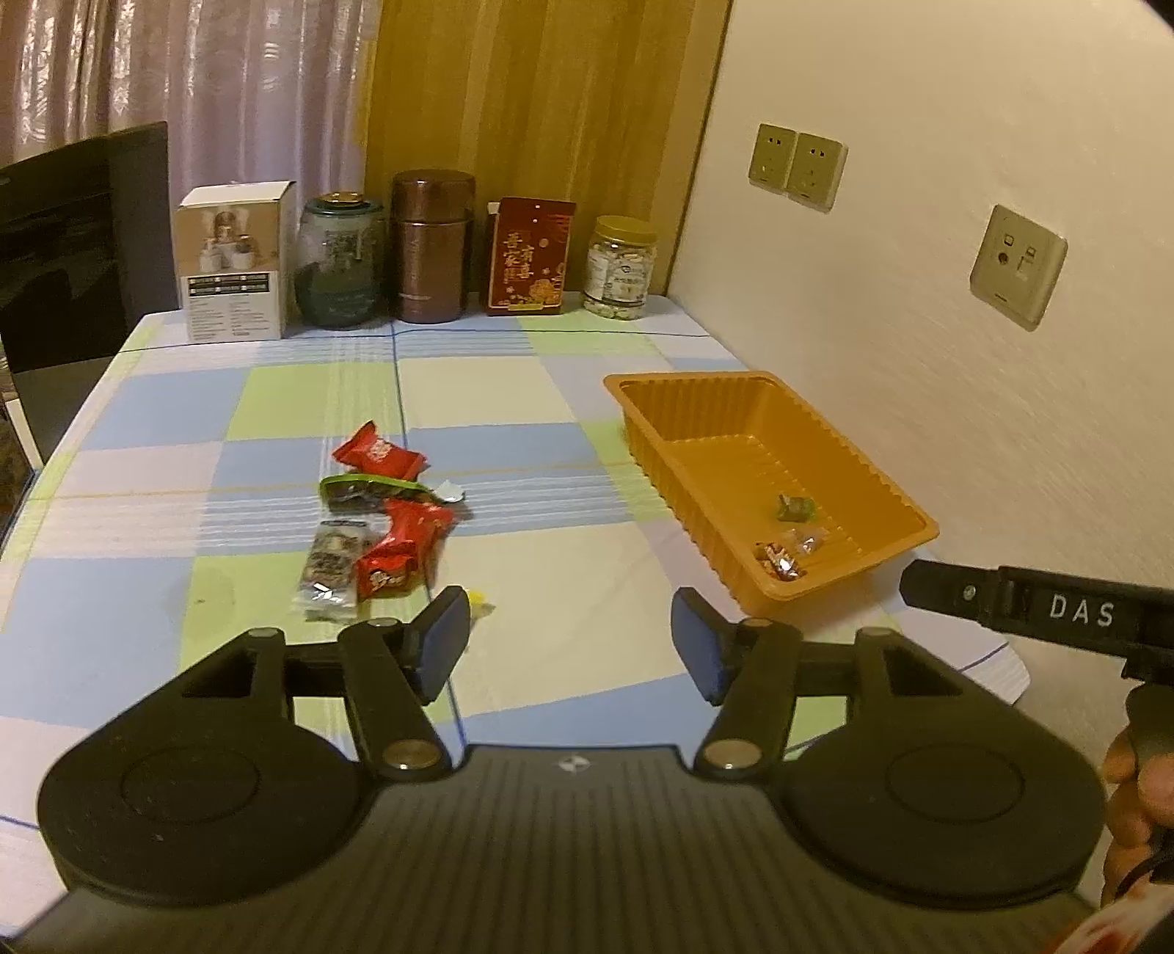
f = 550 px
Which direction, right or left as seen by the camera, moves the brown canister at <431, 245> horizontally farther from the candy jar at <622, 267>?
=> Left.
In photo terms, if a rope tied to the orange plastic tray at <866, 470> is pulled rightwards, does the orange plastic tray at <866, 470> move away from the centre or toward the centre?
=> Away from the centre.
